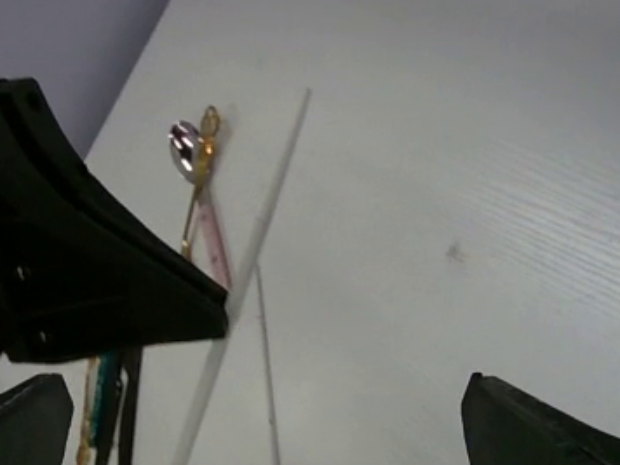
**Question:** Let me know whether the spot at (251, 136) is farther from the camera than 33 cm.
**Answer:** yes

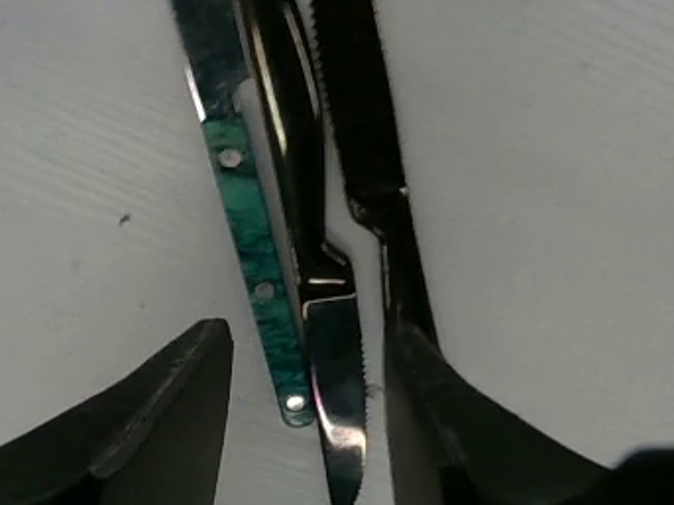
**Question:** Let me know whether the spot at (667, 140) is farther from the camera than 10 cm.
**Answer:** yes

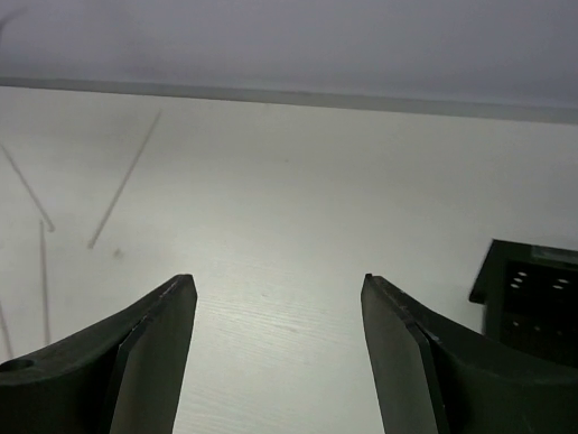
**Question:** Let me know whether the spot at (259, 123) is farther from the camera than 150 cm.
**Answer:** no

